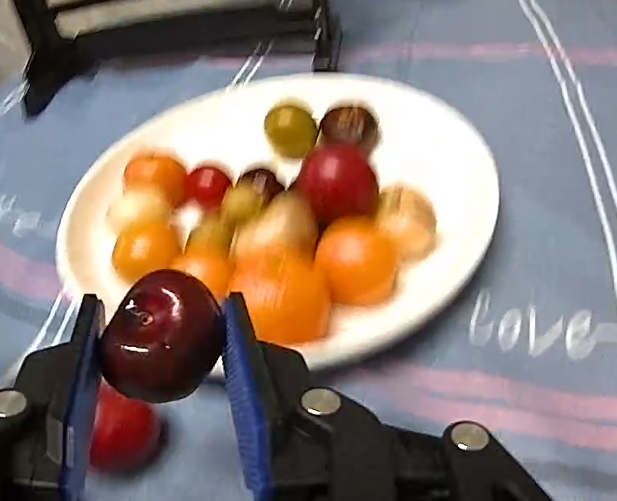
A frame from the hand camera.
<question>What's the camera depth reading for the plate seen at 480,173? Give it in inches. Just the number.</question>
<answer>10.5</answer>
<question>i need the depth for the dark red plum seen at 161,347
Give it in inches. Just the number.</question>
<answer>4.1</answer>
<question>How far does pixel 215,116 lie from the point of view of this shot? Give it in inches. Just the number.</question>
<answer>14.3</answer>
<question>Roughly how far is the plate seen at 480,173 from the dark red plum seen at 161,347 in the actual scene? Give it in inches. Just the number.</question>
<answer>8.5</answer>
